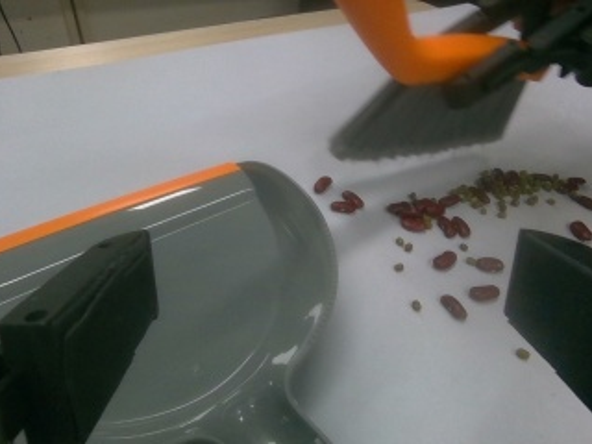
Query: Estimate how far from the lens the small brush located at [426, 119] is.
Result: roughly 24.0cm
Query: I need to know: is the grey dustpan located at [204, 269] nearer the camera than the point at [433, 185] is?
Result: yes
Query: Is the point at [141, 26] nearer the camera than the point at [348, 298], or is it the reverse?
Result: the point at [348, 298]
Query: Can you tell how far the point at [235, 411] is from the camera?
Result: roughly 15.3cm
